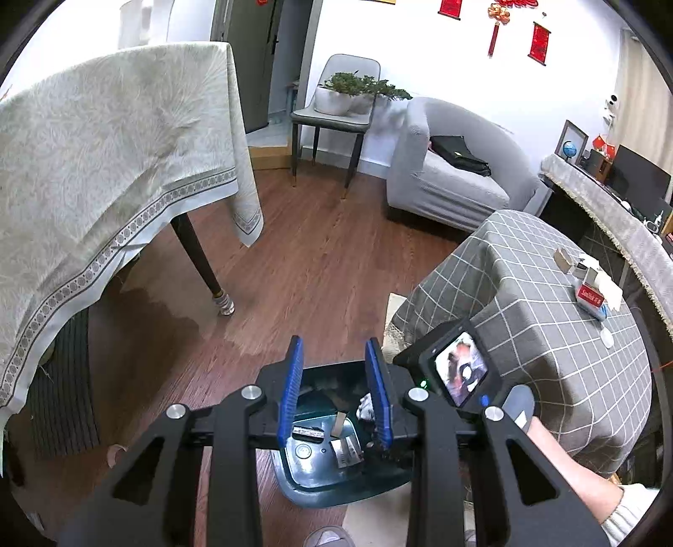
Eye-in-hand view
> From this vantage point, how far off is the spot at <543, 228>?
406 mm.
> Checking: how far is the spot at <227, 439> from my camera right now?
62 mm.
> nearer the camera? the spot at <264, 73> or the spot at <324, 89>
The spot at <324, 89>.
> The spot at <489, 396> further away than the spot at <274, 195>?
No.
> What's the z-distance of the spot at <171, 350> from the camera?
635 mm.
